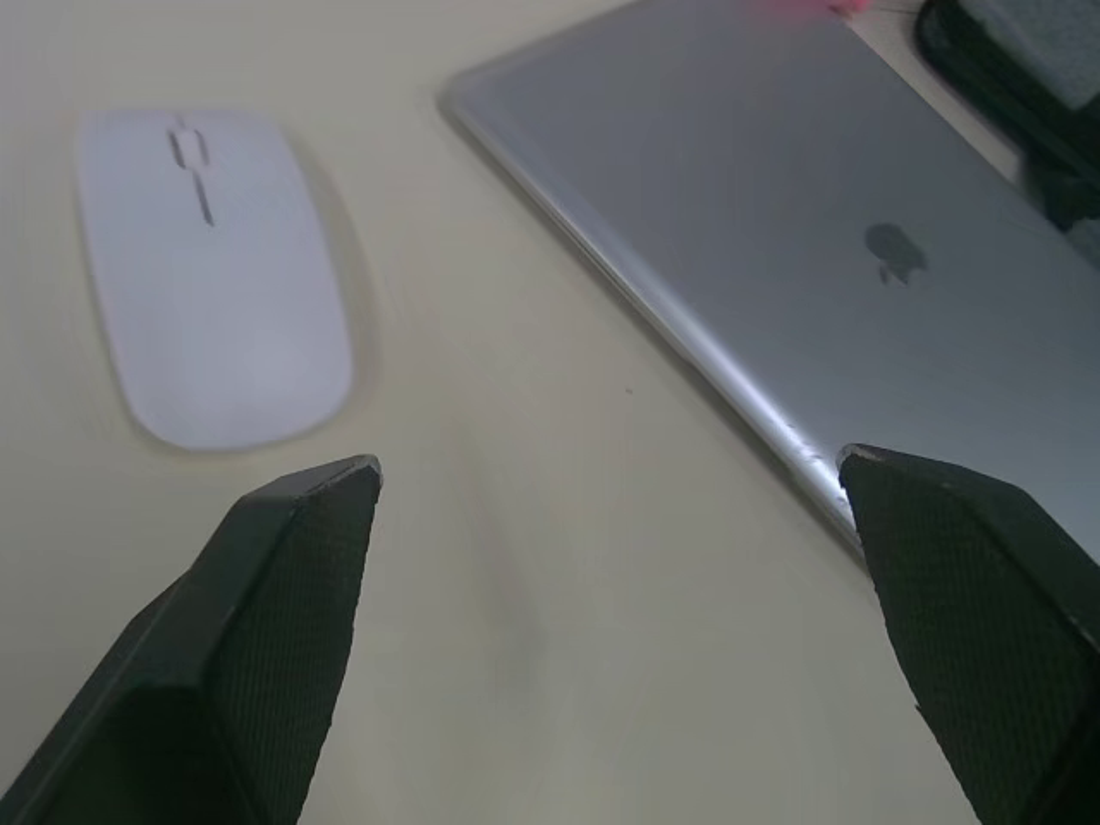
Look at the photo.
If someone behind the camera can't find the laptop, should I say check to the left or right of the white mouse?

right

Seen from the camera, does reaching the white mouse from its left put the hand between the laptop and the white mouse?

no

